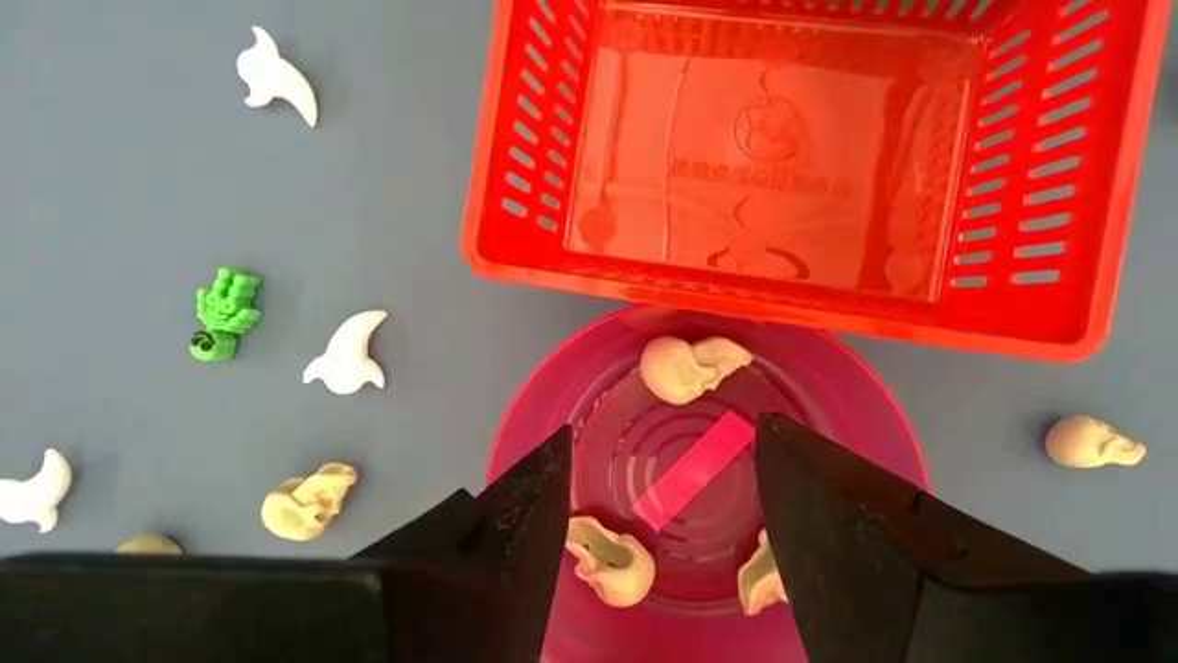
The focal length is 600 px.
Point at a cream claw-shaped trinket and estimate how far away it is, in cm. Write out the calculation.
Pixel: (615, 562)
Edges: (586, 579), (629, 536)
Size in pixels = sqrt((629 - 586)^2 + (579 - 536)^2) = 61 px
Physical size ≈ 1.9 cm
Distance = focal length * physical size / size in pixels = 600 * 1.9 / 61 = 18.7 cm
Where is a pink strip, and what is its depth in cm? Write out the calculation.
Pixel: (713, 452)
Edges: (643, 519), (744, 422)
Size in pixels = sqrt((744 - 643)^2 + (519 - 422)^2) = 140 px
Physical size ≈ 4.7 cm
Distance = focal length * physical size / size in pixels = 600 * 4.7 / 140 = 20.1 cm
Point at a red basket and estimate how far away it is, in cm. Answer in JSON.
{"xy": [836, 164], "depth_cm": 19.2}
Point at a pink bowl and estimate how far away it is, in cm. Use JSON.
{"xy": [807, 380], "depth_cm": 18.4}
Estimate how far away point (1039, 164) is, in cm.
15.6
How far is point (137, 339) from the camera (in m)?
0.228
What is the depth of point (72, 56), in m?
0.227
